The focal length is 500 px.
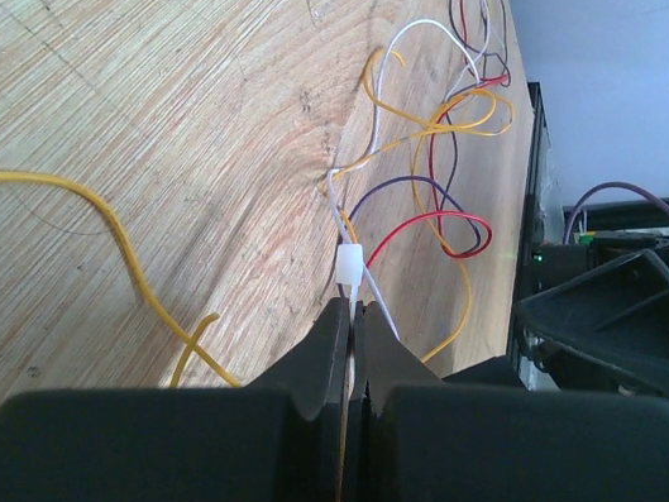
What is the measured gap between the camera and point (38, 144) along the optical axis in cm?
11.1

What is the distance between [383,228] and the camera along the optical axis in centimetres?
25.7

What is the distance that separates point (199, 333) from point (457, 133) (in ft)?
0.93

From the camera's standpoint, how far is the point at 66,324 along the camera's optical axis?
11.4cm

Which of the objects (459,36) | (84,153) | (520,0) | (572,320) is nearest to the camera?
(84,153)

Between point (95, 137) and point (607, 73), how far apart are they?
0.74 m

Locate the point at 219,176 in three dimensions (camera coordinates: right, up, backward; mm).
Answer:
(-36, 24, -158)

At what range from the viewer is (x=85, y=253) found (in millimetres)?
119

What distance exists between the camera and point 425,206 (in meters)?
0.31

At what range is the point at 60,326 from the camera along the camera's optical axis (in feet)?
0.37

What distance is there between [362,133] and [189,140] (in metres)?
0.11

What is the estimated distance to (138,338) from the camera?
0.427 ft

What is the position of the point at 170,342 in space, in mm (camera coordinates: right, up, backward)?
(-46, -25, -139)

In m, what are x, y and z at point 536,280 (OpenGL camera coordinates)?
(0.223, -0.032, -0.537)

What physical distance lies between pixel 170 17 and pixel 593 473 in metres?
0.15

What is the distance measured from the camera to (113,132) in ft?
0.42

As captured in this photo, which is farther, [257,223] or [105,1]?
[257,223]

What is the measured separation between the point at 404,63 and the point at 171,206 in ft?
0.65

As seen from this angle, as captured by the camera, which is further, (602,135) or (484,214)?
(602,135)

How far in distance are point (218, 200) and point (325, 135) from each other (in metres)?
0.07

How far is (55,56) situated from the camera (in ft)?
0.38

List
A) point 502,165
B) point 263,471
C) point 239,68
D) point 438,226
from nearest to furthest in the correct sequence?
point 263,471 < point 239,68 < point 438,226 < point 502,165
